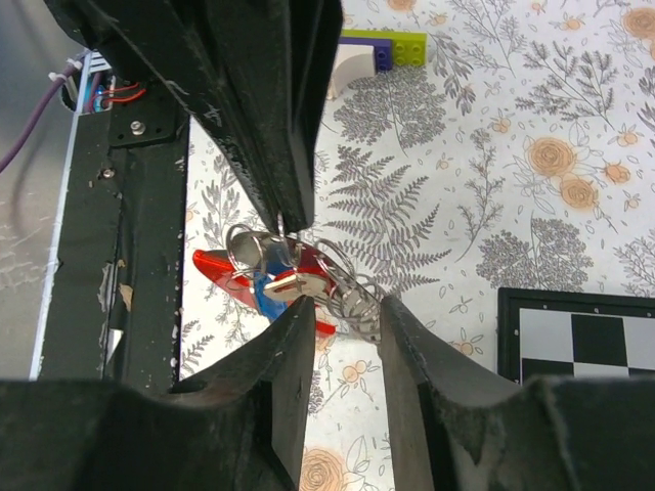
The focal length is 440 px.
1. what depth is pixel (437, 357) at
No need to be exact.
4 inches.
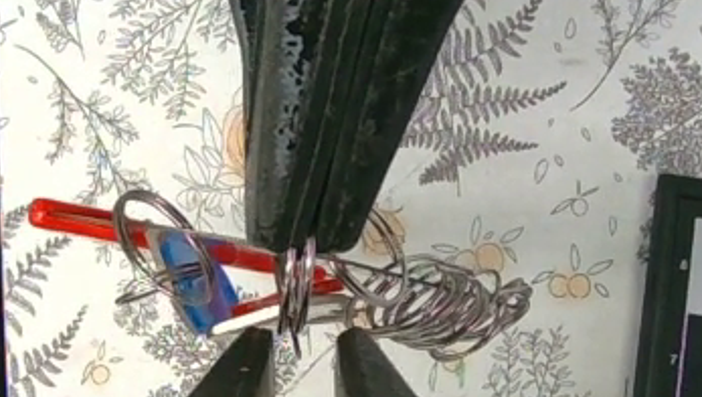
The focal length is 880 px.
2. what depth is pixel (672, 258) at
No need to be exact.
13 inches.
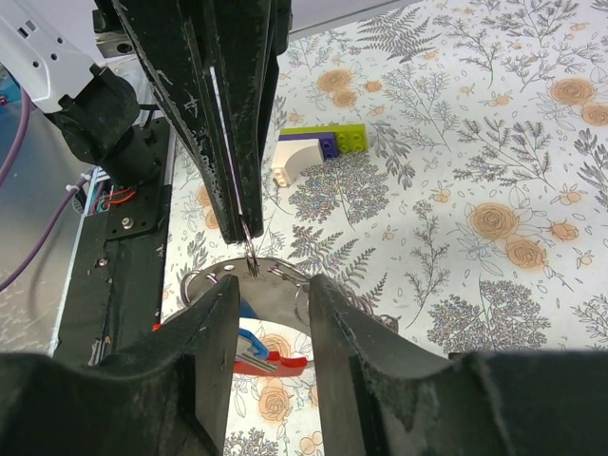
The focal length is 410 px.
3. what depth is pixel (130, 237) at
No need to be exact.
19 inches.
